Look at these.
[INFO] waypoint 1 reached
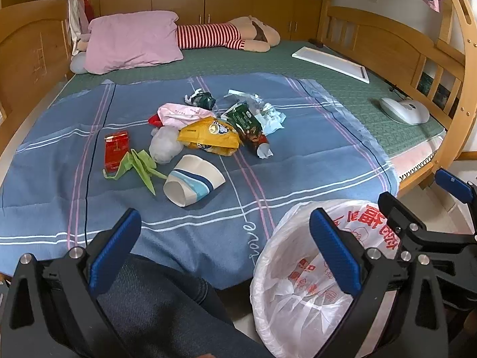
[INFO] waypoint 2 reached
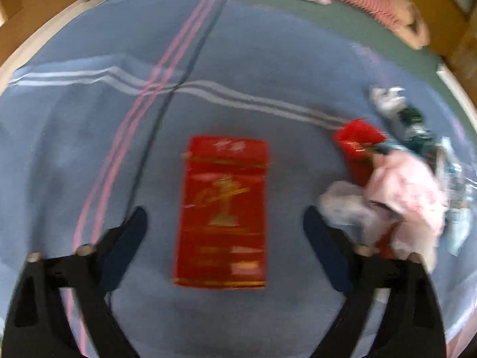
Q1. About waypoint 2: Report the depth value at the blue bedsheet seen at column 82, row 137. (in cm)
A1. 16.0

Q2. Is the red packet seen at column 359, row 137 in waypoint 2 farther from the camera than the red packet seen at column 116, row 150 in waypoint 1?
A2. no

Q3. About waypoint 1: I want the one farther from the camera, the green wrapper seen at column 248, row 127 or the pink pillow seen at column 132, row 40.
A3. pink pillow

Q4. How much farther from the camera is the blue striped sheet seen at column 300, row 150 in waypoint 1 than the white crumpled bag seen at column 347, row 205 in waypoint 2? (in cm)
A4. 31.9

